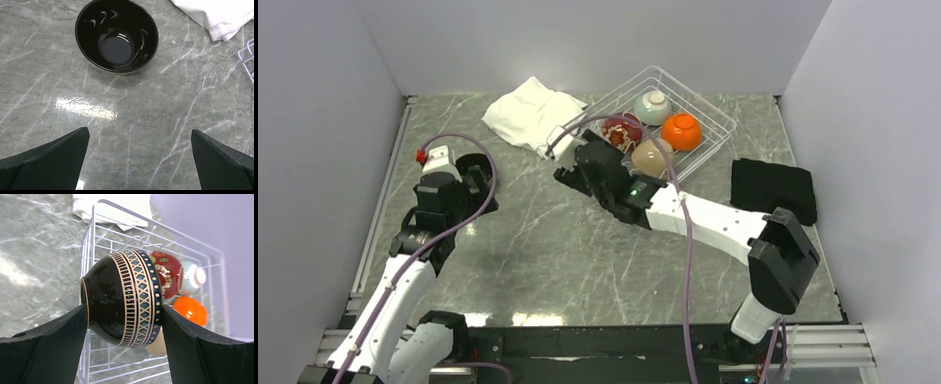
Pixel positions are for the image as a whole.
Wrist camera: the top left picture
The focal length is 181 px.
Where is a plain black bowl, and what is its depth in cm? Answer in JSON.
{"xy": [117, 36], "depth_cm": 29.4}
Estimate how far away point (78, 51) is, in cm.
28.9
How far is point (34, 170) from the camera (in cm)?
7.9
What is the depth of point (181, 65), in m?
0.33
